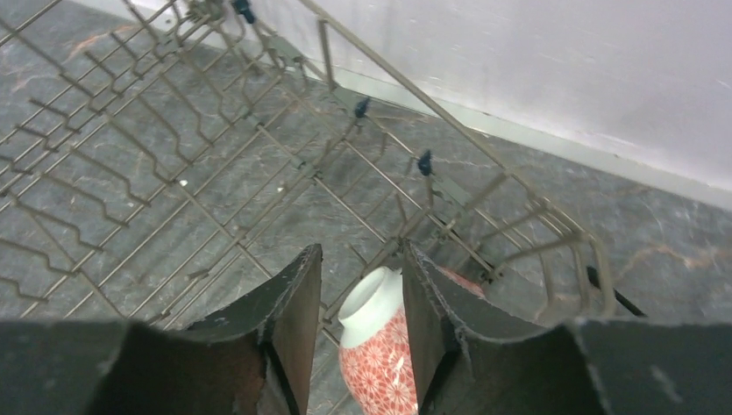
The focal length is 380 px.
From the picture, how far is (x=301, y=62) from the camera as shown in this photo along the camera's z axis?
1.049ft

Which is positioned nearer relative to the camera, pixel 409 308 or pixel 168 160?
pixel 409 308

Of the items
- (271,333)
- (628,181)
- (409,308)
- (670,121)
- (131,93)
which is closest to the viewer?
(271,333)

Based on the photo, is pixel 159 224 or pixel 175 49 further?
pixel 175 49

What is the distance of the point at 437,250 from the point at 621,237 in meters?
0.177

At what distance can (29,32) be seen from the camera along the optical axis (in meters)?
0.423

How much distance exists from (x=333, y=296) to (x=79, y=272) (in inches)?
9.56

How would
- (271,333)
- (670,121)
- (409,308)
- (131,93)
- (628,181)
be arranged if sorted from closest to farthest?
(271,333), (409,308), (670,121), (628,181), (131,93)

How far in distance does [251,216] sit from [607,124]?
354 millimetres

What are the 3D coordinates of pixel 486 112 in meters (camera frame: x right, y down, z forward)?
(0.128, -0.100, 0.400)

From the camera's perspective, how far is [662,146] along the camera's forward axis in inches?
14.26

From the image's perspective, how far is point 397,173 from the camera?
377 millimetres

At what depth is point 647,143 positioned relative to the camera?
36.4cm

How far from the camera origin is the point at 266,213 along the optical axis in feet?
1.192

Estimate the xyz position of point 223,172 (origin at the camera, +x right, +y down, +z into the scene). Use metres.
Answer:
(-0.143, -0.035, 0.379)

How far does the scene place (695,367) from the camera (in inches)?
1.25

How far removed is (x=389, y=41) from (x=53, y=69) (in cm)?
36.7

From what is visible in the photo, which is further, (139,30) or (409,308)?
(139,30)

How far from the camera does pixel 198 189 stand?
14.67 inches

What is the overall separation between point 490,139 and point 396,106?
0.334 ft

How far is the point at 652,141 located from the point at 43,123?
0.615 meters

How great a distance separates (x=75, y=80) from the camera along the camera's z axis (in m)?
0.409

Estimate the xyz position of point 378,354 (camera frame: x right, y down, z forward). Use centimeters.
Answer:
(0.7, 8.6, 22.1)
